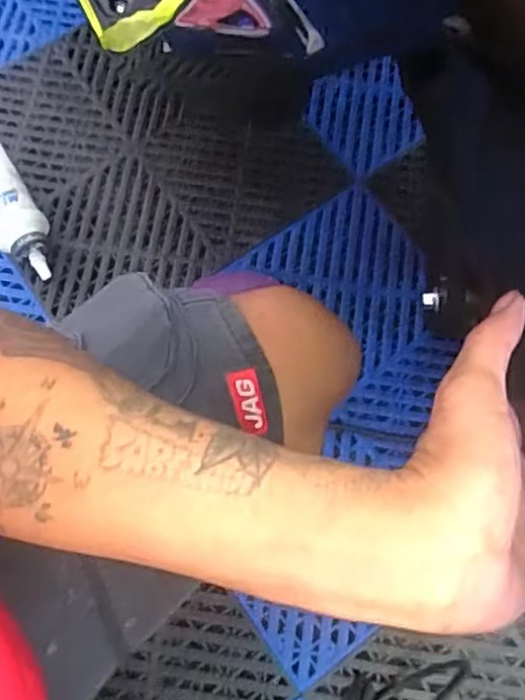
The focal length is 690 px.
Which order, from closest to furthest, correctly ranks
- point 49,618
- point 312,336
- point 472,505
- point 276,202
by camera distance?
point 472,505 < point 49,618 < point 312,336 < point 276,202

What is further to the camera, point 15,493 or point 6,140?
point 6,140

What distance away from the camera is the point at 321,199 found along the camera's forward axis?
862mm

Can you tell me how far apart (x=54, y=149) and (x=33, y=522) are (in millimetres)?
714

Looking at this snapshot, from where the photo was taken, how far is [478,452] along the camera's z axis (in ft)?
0.84

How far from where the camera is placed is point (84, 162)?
2.880 feet

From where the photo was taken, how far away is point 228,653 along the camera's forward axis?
2.269ft

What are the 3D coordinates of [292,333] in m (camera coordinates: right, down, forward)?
(0.021, -0.012, 0.473)

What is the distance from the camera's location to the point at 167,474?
0.26 meters

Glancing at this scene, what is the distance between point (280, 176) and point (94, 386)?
2.140 feet

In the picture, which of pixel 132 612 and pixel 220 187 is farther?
pixel 220 187

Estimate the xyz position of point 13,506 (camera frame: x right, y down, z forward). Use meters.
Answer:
(-0.099, 0.062, 0.272)

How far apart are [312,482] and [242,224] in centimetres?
61.5

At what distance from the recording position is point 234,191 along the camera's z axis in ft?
2.85

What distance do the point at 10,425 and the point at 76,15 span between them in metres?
0.87

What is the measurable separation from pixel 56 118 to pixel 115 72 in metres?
0.11

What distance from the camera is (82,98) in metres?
0.90

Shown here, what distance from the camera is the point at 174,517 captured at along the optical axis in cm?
26.4

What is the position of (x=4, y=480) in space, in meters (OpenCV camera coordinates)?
(-0.101, 0.051, 0.268)

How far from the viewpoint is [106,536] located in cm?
27.2

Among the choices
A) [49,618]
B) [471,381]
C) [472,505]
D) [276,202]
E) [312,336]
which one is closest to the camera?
[472,505]

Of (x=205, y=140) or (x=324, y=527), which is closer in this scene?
(x=324, y=527)
